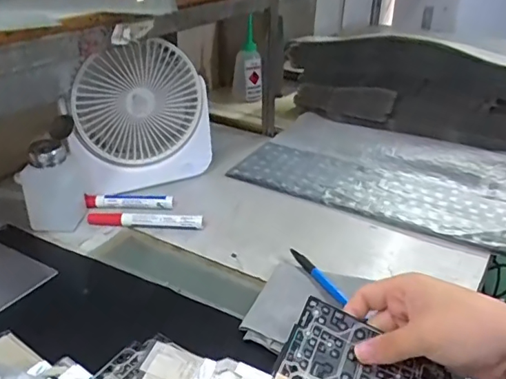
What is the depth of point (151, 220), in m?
0.584
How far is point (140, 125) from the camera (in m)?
0.614
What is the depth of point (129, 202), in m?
0.622
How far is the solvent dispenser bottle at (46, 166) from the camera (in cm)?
58.1
